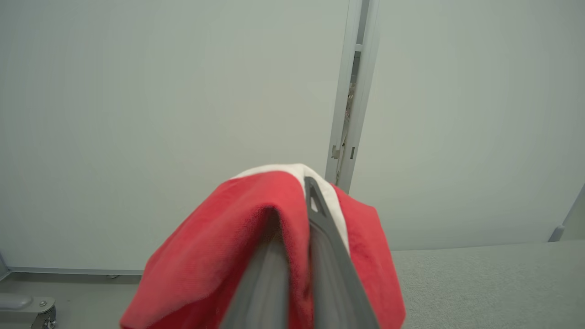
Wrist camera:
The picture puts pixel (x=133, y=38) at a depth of 45.2 cm.
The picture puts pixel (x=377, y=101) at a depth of 56.5 cm.
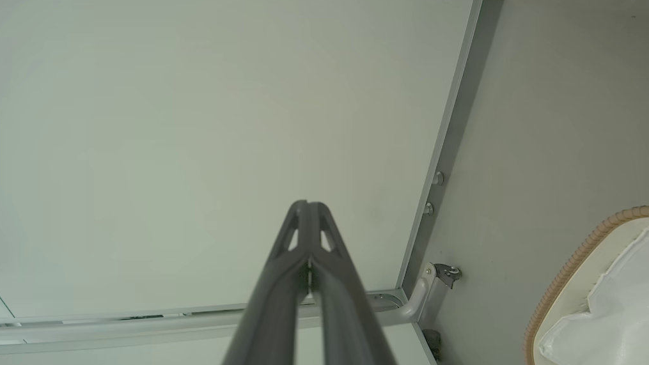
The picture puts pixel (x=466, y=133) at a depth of 73.4 cm.
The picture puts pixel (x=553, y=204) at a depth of 51.9 cm.
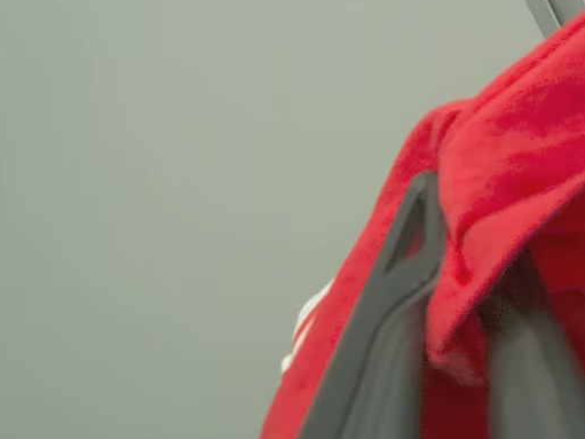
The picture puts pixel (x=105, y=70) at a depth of 44.9 cm.
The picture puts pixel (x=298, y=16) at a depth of 49.2 cm.
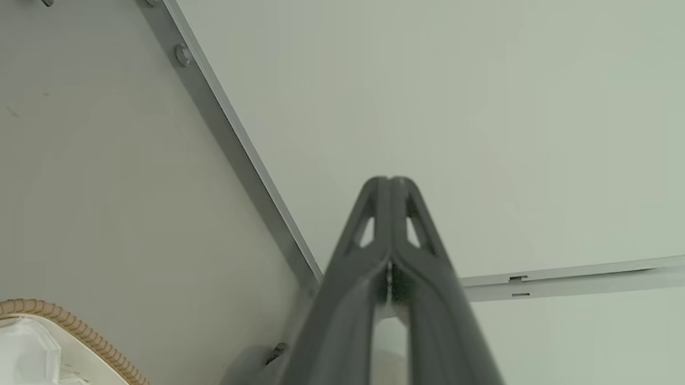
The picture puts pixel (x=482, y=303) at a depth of 87.7 cm.
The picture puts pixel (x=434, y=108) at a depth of 64.8 cm.
